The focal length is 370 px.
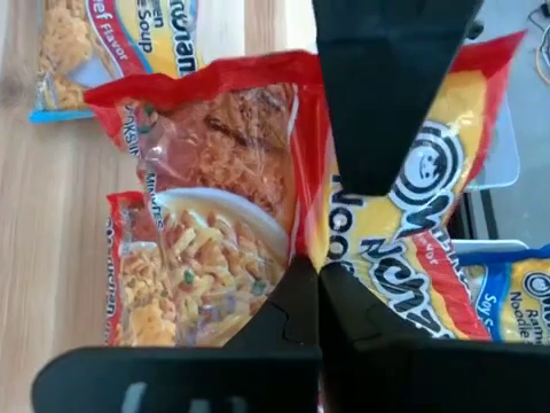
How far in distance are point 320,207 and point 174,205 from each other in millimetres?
44

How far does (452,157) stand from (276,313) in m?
0.068

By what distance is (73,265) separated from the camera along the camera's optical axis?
234 mm

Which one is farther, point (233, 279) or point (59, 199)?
point (59, 199)

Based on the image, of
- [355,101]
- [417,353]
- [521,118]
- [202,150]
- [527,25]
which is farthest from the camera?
[527,25]

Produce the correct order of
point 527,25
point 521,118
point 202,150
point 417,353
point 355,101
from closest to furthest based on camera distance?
point 417,353, point 355,101, point 202,150, point 521,118, point 527,25

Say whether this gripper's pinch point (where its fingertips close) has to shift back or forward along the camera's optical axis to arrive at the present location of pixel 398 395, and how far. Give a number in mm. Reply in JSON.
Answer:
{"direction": "back", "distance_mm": 64}

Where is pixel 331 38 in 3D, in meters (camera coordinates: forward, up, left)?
(0.080, 0.036, -0.012)

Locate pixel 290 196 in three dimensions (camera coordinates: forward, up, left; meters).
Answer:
(0.108, 0.003, -0.004)

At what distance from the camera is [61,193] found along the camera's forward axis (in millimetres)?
240

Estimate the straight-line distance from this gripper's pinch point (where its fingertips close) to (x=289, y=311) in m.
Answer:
0.040

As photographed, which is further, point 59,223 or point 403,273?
point 59,223

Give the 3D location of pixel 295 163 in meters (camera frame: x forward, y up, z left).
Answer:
(0.105, 0.012, -0.006)

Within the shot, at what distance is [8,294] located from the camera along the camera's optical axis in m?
0.215

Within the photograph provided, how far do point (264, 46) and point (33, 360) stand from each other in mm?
301

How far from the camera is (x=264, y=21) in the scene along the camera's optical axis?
0.348m

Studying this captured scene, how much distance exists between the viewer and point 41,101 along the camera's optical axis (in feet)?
0.755

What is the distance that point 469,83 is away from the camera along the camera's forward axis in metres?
0.096

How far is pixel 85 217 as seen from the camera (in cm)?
24.3

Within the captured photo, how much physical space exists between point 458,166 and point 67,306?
23.1 centimetres

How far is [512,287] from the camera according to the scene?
304 mm

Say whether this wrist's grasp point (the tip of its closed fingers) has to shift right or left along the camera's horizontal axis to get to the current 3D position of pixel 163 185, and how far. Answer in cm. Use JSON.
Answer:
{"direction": "left", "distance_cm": 4.3}

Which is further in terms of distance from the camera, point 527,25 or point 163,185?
point 527,25

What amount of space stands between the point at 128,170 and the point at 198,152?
174 mm

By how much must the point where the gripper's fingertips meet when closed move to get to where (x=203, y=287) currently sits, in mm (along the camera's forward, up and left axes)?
(5, -6, 31)

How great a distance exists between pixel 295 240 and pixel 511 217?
2.031 metres

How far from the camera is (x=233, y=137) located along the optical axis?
10.7cm
